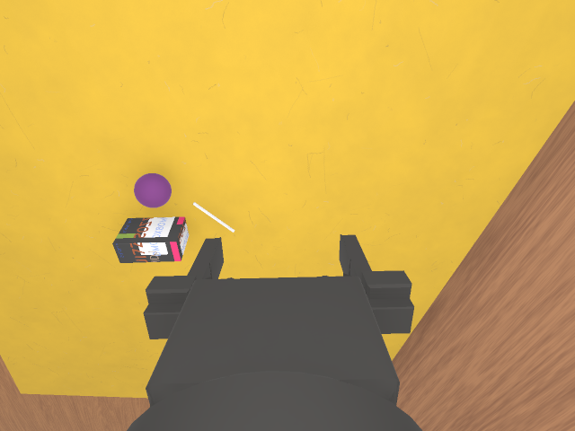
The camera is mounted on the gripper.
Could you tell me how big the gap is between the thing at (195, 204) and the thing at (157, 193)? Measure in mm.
About 33 mm
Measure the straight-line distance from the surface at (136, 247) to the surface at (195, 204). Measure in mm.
About 91 mm
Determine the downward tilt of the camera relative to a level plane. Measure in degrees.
About 55°
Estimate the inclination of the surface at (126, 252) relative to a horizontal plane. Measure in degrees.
About 0°
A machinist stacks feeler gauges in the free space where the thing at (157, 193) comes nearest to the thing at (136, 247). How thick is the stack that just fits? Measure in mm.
About 34 mm
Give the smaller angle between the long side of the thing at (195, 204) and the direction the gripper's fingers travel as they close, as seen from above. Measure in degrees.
About 47°
